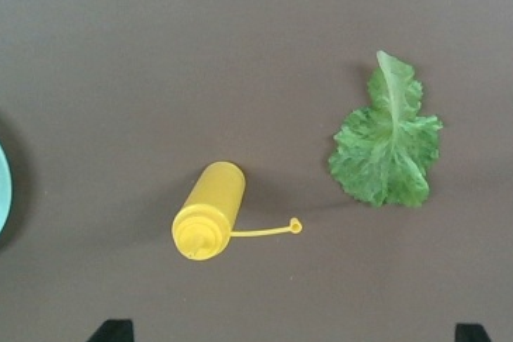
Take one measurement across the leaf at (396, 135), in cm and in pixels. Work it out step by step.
Actual span ~ 13.8 cm
Edge pixels: (362, 202), (422, 87)
Span in pixels = sqrt((422 - 362)**2 + (202 - 87)**2) = 130 px
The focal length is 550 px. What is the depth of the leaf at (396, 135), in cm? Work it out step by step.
Depth = focal length * actual span / span in pixels = 550 * 13.8 / 130 = 58.4 cm
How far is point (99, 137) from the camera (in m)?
0.558
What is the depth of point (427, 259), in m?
0.621
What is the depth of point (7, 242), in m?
0.577
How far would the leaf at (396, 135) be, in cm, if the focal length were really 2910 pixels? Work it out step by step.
Depth = focal length * actual span / span in pixels = 2910 * 13.8 / 130 = 308.9 cm
